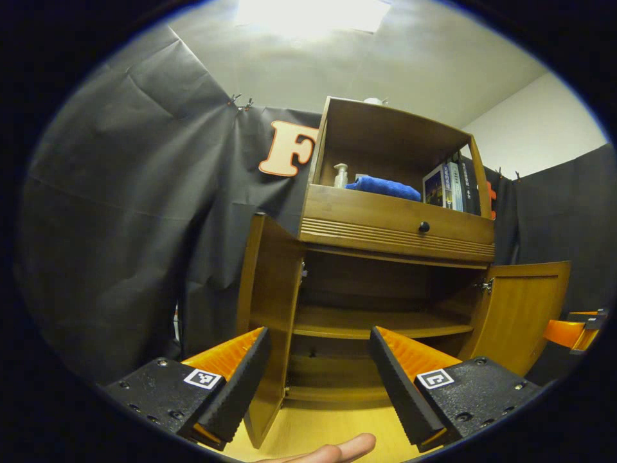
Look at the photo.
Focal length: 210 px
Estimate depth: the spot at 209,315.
65.1 cm
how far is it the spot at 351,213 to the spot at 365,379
65.9 cm
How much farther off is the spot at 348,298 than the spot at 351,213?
30.2 cm
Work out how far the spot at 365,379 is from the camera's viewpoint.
53.2 cm
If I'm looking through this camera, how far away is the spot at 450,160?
67.8 cm
